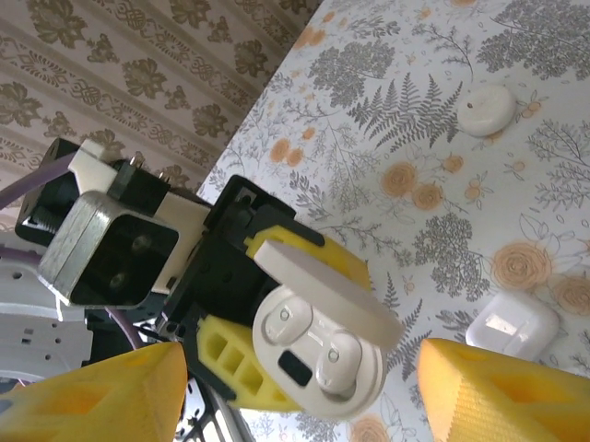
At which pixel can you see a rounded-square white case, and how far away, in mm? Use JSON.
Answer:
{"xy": [512, 324], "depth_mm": 253}

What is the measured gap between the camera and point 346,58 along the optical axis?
51.5 cm

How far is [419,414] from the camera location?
0.958 ft

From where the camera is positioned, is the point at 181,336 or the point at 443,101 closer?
the point at 181,336

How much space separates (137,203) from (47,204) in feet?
0.31

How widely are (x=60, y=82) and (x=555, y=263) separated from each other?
675 millimetres

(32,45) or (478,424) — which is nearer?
(478,424)

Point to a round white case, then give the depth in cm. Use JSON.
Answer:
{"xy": [486, 110], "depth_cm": 32.4}

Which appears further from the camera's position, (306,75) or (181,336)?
(306,75)

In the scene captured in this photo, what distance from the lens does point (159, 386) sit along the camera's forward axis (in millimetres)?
78

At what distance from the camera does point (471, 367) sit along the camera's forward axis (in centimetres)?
7.3

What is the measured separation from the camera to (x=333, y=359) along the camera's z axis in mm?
130

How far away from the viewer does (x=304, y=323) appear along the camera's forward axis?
0.14m

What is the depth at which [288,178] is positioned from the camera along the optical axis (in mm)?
508

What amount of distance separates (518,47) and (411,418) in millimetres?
358

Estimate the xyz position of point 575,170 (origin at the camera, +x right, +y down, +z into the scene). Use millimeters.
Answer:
(218, -39, 279)

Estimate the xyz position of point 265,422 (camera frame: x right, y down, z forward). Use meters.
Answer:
(-0.036, 0.220, 0.390)

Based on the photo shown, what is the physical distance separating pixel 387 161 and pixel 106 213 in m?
0.33

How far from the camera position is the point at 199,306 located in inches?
6.86
